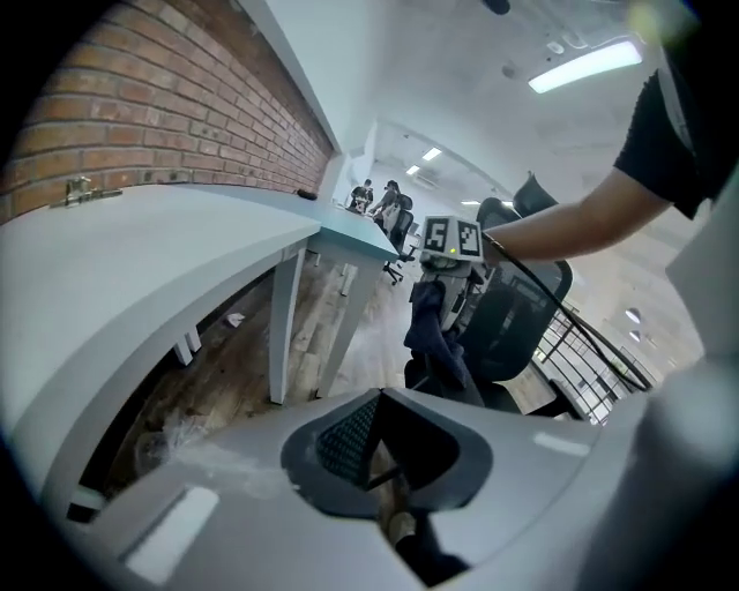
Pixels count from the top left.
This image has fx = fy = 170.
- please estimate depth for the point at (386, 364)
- Approx. 1.174 metres.
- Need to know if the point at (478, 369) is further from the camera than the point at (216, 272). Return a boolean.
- True
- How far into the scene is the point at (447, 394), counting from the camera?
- Approx. 0.229 metres.
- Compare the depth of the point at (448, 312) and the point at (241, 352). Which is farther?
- The point at (241, 352).
